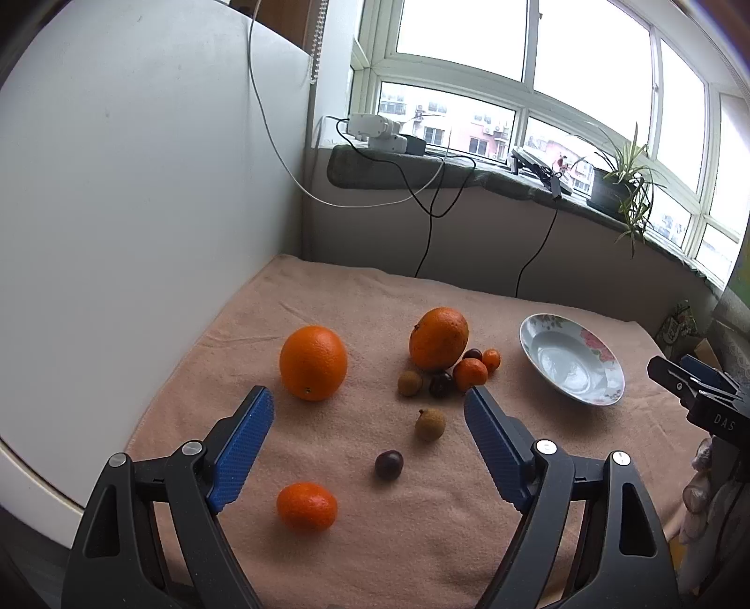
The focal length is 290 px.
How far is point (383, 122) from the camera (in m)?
0.480
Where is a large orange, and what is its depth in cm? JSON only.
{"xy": [313, 356], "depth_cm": 23.5}
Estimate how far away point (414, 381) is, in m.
0.271
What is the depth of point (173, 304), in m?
0.233
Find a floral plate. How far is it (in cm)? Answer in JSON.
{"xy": [568, 356], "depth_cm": 34.1}
